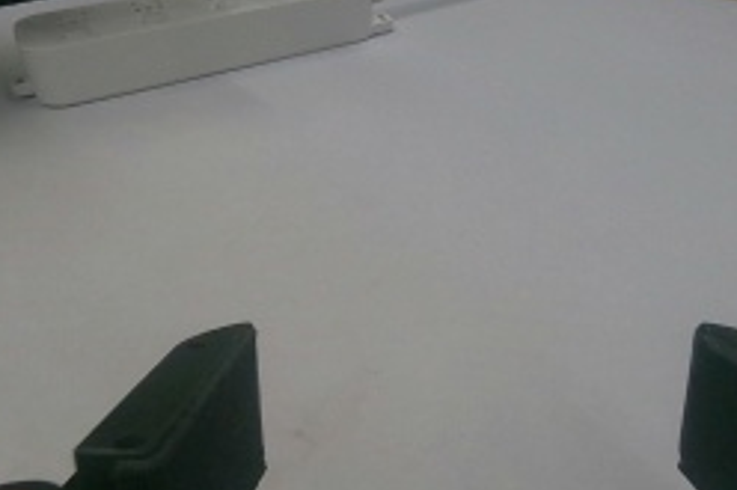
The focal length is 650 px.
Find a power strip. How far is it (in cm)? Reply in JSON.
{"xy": [105, 49], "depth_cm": 34.3}
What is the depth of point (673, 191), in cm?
26.8
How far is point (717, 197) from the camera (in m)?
0.26
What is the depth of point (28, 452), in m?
0.18
